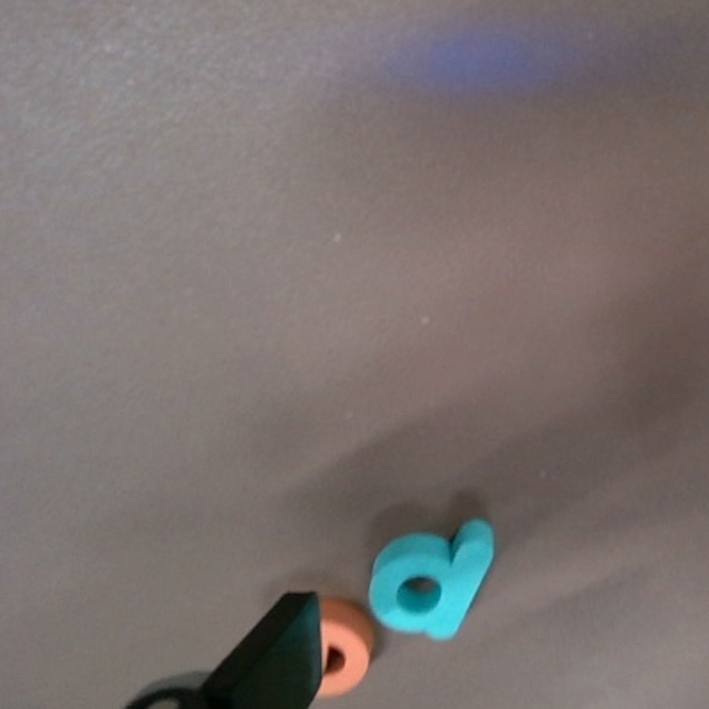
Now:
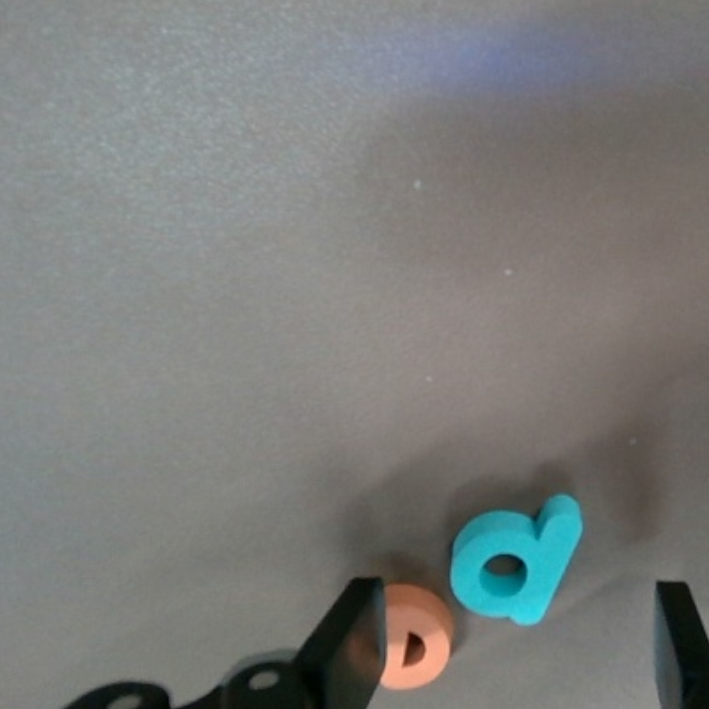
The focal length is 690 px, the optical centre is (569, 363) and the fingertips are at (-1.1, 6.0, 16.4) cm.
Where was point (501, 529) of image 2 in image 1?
[417, 552]
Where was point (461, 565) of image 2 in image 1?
[379, 585]
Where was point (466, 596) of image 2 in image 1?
[384, 613]
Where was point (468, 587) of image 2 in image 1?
[385, 605]
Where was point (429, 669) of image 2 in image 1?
[349, 677]
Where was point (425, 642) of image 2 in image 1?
[345, 654]
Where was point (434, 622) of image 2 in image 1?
[355, 636]
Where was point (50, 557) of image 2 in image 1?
out of view
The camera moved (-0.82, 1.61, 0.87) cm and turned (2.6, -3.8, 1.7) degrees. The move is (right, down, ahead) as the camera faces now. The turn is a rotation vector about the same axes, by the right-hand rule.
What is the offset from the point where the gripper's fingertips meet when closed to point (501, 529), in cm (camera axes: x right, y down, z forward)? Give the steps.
Match in image 1: (417, 552)
Lens distortion: small
Corrected for the turn = (417, 552) rotated by (-2.6, 3.8, -1.7) degrees = (469, 587)
Shift in y = 587 − 529 = 58 px
Pixels from centre = 587 − 363 = 224 px
Depth = (focal length × move down − pixels from centre × move ahead) / shift = (690 × 1.61 − 224 × 0.87) / 58 = (1110.9 − 194.88) / 58 = 916.02 / 58 = 15.8 cm
Right of the camera = (x − centre x) × depth / focal length = (501 − 569) × 15.8 / 690 = -1.6 cm
Down from the camera = (y − centre y) × depth / focal length = (529 − 363) × 15.8 / 690 = 3.8 cm
From the fingertips = (right, down, depth) − fingertips = (-1.6, 3.8, 15.8) − (-1.1, 6.0, 16.4) = (-0.5, -2.2, -0.6) cm
Would closing now pinch that exact spot? no
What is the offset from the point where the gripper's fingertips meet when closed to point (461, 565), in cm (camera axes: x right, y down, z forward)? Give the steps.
Match in image 1: (379, 585)
Lens distortion: small
Corrected for the turn = (379, 585) rotated by (-2.6, 3.8, -1.7) degrees = (432, 621)
Shift in y = 621 − 565 = 56 px
Pixels from centre = 621 − 363 = 258 px
Depth = (focal length × move down − pixels from centre × move ahead) / shift = (690 × 1.61 − 258 × 0.87) / 56 = (1110.9 − 224.46) / 56 = 886.44 / 56 = 15.8 cm
Right of the camera = (x − centre x) × depth / focal length = (461 − 569) × 15.8 / 690 = -2.5 cm
Down from the camera = (y − centre y) × depth / focal length = (565 − 363) × 15.8 / 690 = 4.6 cm
From the fingertips = (right, down, depth) − fingertips = (-2.5, 4.6, 15.8) − (-1.1, 6.0, 16.4) = (-1.4, -1.4, -0.6) cm
Would closing now pinch that exact spot? maybe
